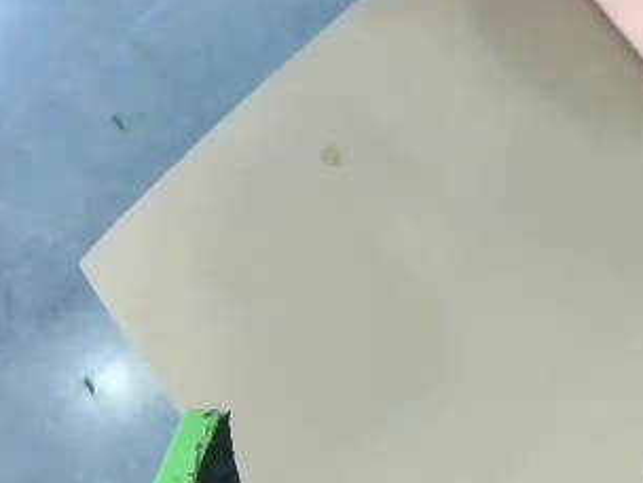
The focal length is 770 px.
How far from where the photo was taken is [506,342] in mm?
617

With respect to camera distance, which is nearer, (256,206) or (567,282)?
(567,282)

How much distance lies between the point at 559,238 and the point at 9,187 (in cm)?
159.9

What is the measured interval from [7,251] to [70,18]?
611mm

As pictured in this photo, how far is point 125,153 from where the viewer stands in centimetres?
176.7

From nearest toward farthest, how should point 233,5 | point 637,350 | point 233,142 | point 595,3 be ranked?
point 637,350 < point 595,3 < point 233,142 < point 233,5

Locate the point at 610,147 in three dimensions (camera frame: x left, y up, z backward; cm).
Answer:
(-24.3, 8.0, -61.5)

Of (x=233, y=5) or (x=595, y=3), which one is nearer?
(x=595, y=3)

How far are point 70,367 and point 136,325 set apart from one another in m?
1.12

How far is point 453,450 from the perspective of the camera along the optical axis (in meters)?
0.62

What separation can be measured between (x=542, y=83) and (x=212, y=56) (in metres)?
1.22

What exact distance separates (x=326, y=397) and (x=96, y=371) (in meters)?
1.20

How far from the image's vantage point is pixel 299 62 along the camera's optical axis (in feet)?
2.33

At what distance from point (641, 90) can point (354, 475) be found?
0.42m

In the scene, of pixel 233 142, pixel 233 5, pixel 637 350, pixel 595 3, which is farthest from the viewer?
pixel 233 5

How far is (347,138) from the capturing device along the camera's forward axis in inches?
26.88

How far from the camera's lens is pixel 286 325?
26.50 inches

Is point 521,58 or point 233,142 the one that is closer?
point 521,58

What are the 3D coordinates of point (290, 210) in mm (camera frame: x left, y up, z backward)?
(28, 27, -688)

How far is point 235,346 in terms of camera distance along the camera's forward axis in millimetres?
684

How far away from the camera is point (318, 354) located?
0.66 meters

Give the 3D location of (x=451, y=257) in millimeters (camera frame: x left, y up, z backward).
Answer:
(-109, -14, -641)

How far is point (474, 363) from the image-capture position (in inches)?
24.49
